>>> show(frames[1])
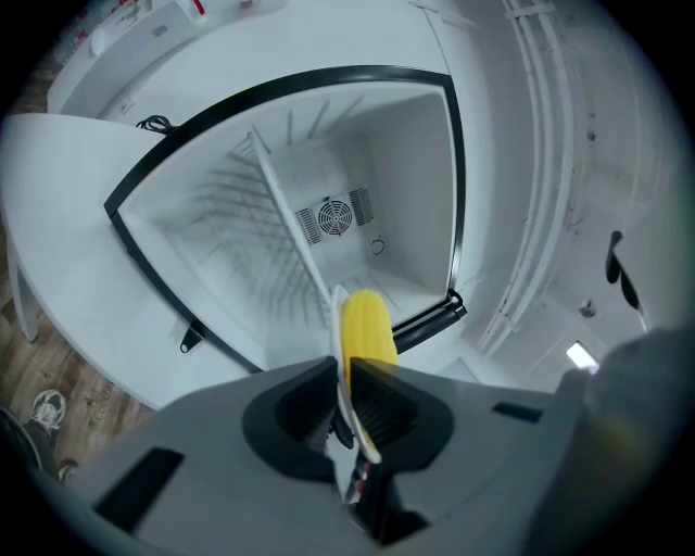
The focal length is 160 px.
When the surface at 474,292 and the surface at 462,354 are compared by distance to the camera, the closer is the surface at 474,292.
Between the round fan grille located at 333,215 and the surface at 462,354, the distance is 120.4 in.
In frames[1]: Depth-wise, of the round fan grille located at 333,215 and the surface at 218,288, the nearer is the surface at 218,288.
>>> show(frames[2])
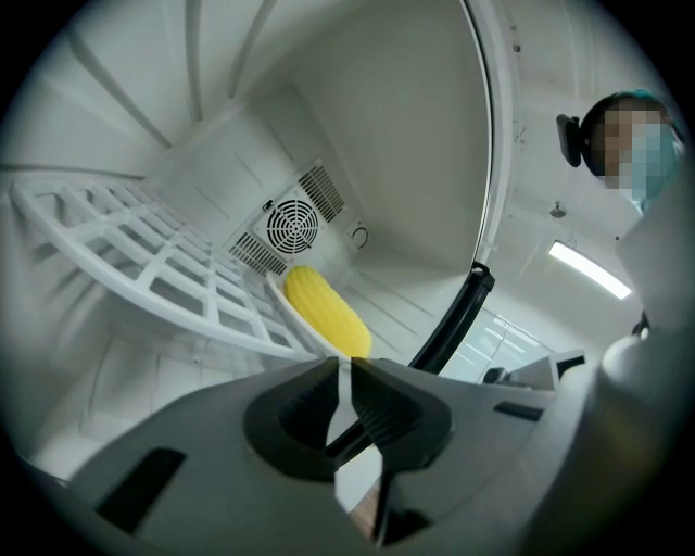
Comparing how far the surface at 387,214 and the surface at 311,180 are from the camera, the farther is the surface at 387,214.
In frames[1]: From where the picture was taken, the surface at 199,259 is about 8.1 in away.
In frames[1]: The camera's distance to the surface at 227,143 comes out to 4.9 in.
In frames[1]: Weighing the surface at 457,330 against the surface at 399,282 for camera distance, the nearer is the surface at 399,282.
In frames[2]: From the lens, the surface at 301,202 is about 8.6 in away.
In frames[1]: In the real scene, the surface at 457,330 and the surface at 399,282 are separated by 98.7 in, point to point.
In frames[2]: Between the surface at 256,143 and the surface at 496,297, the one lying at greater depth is the surface at 496,297.
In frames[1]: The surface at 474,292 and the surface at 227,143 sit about 91.4 in from each other.
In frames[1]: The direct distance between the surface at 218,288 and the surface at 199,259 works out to 2.2 in.
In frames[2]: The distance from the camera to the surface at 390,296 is 11.5 in.
